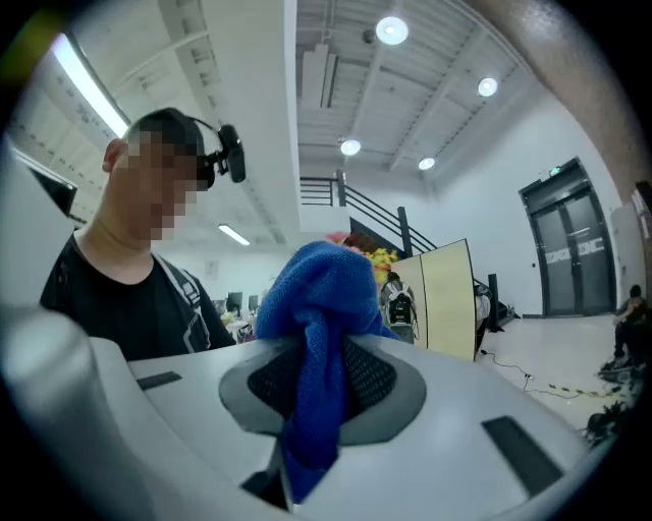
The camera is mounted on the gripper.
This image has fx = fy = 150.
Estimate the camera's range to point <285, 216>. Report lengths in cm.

255.9

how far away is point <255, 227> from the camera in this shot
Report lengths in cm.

379.9

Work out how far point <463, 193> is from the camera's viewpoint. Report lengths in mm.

4197

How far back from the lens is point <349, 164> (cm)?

558.3

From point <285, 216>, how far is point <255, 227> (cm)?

169.9

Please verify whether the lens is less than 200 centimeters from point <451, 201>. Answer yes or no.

No.

